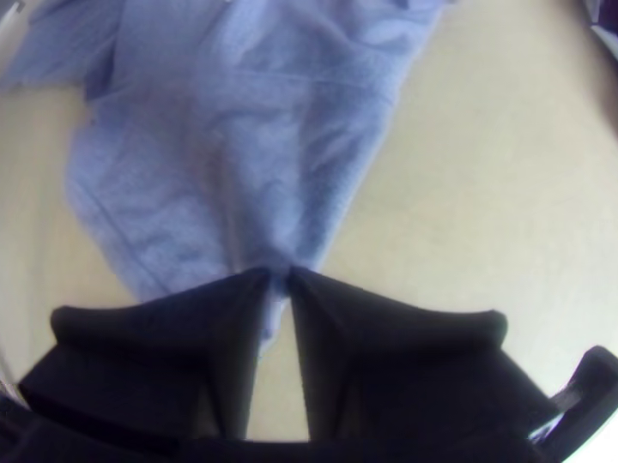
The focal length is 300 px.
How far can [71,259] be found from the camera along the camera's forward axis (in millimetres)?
160

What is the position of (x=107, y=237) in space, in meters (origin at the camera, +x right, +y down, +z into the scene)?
(-0.119, 0.007, 0.147)

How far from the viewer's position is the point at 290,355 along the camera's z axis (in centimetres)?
13.4

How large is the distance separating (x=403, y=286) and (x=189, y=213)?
110 mm

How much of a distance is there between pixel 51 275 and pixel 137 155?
0.131 metres

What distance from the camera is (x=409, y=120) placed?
0.439 ft

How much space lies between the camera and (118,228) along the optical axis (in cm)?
14.4

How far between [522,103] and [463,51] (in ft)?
0.150

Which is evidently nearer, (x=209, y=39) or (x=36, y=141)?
(x=209, y=39)

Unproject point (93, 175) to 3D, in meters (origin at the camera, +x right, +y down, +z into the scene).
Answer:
(-0.138, -0.033, 0.150)

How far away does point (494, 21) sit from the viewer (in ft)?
0.420

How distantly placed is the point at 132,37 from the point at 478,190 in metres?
0.255

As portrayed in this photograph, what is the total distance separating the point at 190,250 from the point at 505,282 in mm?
158

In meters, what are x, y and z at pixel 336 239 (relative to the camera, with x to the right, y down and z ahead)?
(0.012, 0.004, 0.132)

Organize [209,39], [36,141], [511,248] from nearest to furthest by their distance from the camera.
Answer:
1. [511,248]
2. [209,39]
3. [36,141]

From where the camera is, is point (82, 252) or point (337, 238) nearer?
point (337, 238)

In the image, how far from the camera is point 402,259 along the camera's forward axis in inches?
5.14

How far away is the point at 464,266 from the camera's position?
12.6 centimetres

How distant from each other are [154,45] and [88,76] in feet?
0.229

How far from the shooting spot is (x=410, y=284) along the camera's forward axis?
0.129m

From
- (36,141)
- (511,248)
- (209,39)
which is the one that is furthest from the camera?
(36,141)

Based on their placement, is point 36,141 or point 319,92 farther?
point 36,141

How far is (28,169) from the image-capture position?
18.0 centimetres
